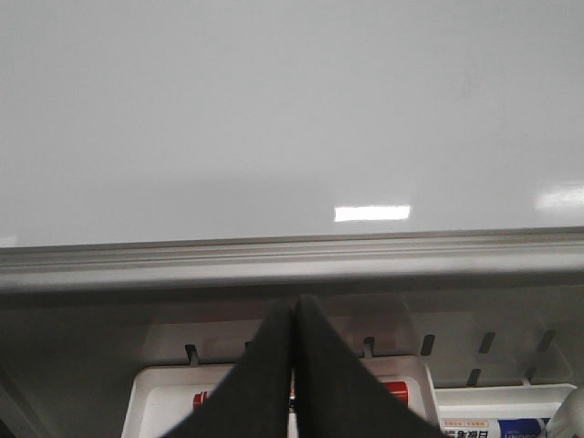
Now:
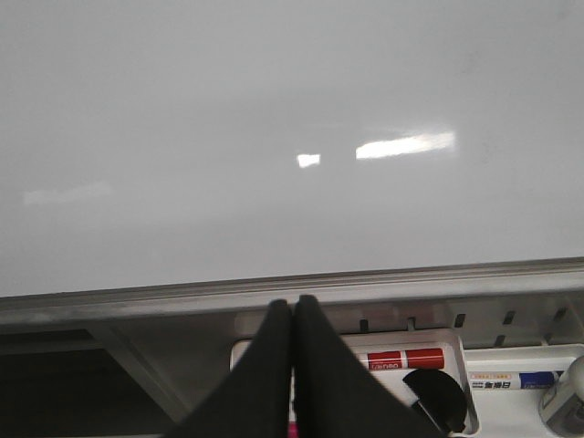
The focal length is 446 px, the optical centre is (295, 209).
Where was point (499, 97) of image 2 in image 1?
[485, 18]
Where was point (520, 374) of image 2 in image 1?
[499, 421]
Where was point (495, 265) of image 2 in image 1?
[482, 234]
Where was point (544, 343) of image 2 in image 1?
[525, 382]
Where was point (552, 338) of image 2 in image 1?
[534, 378]
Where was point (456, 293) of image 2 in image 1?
[432, 269]
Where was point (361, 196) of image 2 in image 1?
[312, 134]
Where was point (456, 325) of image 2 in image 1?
[423, 352]
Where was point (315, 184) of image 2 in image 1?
[251, 115]
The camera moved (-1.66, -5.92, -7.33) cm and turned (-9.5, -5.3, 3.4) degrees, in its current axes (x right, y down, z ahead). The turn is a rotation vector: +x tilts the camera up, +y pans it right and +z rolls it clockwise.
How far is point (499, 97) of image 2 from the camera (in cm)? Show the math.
Same point in image 1: (485, 18)
Lens distortion: small
Without the rotation = (485, 18) rotated by (9.5, 5.3, -3.4) degrees = (542, -104)
Disparity in y = -104 - 97 = -201 px
Pixels from centre = -104 - 209 = -313 px
Depth = (focal length × move down - pixels from centre × move ahead) / disparity = (446 × (-5.92) - (-313) × (-7.33)) / (-201) = (-2640.32 - 2294.29) / (-201) = -4934.61 / (-201) = 24.6 cm
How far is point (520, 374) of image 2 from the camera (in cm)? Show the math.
Same point in image 1: (499, 421)
Lens distortion: small
Without the rotation = (499, 421) rotated by (9.5, 5.3, -3.4) degrees = (547, 331)
Disparity in y = 331 - 374 = -43 px
Pixels from centre = 331 - 209 = 122 px
Depth = (focal length × move down - pixels from centre × move ahead) / disparity = (446 × (-5.92) - 122 × (-7.33)) / (-43) = (-2640.32 - (-894.26)) / (-43) = -1746.06 / (-43) = 40.6 cm
